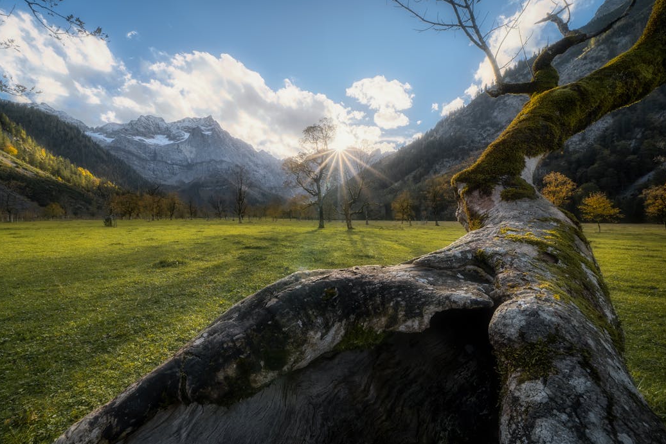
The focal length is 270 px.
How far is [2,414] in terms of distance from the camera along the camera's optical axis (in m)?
3.88

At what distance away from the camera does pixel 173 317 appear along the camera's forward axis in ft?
25.0

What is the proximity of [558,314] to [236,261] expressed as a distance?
50.6 ft

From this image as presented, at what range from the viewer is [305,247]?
21.0m

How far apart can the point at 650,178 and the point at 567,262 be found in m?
122

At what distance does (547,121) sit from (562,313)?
15.3 ft

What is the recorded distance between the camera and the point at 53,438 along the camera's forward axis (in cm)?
348

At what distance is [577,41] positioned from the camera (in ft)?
20.3

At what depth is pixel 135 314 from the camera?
304 inches

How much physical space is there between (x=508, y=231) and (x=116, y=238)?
32485mm

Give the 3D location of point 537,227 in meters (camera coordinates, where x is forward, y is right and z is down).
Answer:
(3.63, 2.67, 0.08)

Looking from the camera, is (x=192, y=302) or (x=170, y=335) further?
(x=192, y=302)

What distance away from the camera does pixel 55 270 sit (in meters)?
12.7

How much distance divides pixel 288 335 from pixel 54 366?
6.35m

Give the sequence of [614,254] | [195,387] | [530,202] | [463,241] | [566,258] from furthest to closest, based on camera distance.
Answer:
[614,254] > [530,202] > [463,241] > [566,258] > [195,387]

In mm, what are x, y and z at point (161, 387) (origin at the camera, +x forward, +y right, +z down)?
(2002, -1329, 1275)

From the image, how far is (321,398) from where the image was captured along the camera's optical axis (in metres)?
2.41

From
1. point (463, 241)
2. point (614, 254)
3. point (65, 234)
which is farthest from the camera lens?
point (65, 234)

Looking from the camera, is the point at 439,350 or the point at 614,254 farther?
the point at 614,254

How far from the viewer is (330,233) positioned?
1316 inches

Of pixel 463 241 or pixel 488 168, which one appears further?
pixel 488 168

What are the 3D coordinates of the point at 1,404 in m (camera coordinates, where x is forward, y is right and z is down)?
(4.10, -5.35, 2.95)

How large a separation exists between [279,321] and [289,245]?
791 inches
